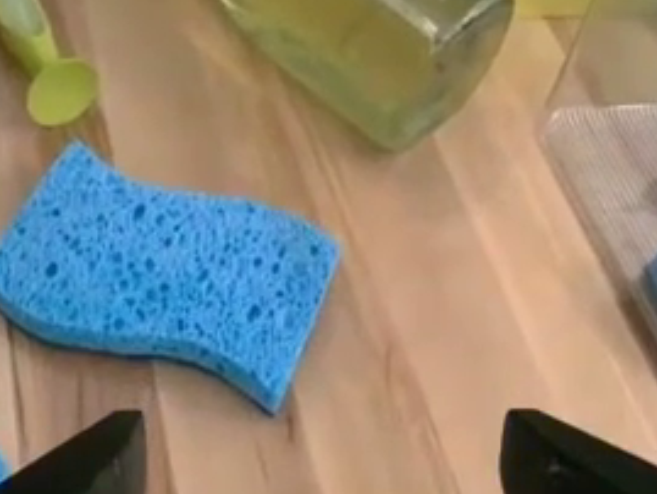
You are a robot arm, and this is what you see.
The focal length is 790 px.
Input: How far is the blue sponge located at [162, 270] from me, looking through this camera?
Output: Looks like 25.5 centimetres.
Input: Could you figure out which of pixel [174, 321] and pixel [355, 30] is farther away?
Output: Pixel [355, 30] is deeper.
Input: How far are pixel [174, 321] and the blue sponge located at [162, 270] from each other?
Output: Somewhere around 2.0 centimetres.
Input: Could you estimate how far pixel [152, 250] is from the camera?
Output: Approximately 25.9 centimetres.
Input: Which is closer to where the photo was taken from, pixel [262, 18] or pixel [609, 409]?
Output: pixel [609, 409]
